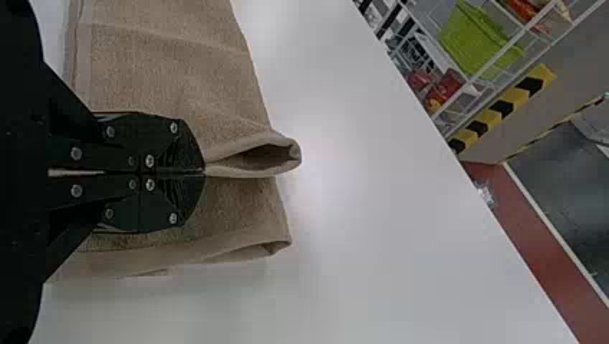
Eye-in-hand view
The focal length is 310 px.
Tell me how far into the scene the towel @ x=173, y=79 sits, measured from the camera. The towel @ x=173, y=79 sits about 11.3in away.
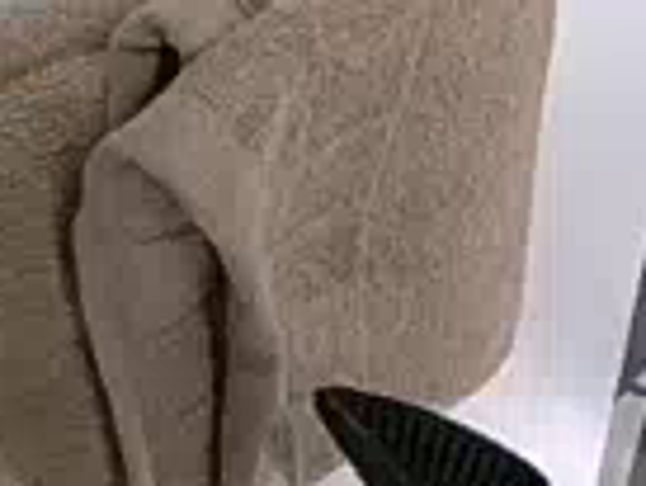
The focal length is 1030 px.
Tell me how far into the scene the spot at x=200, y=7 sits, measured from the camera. The spot at x=200, y=7 sits about 8.3in away.
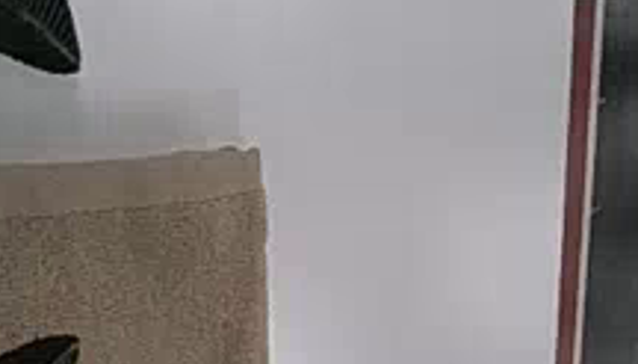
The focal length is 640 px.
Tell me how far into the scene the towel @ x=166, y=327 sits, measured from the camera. The towel @ x=166, y=327 sits about 9.7in away.
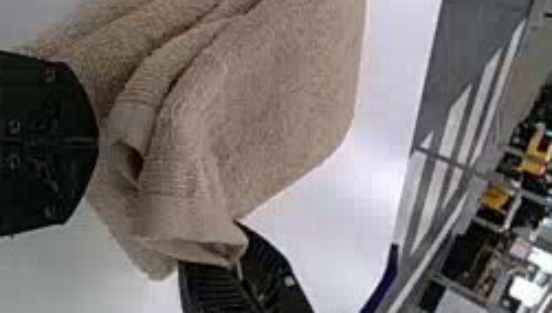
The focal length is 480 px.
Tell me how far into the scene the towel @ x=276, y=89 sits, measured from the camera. The towel @ x=276, y=89 sits about 10.0in away.
